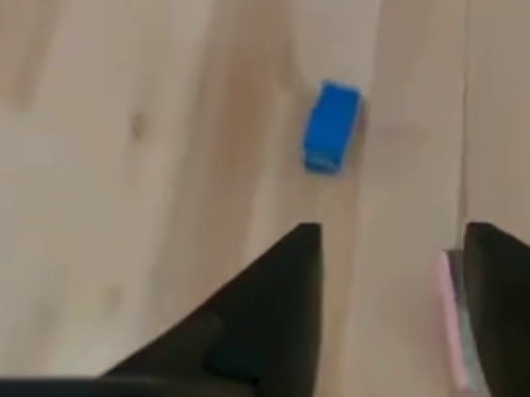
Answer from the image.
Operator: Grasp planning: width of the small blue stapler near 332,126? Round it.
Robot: 2 centimetres
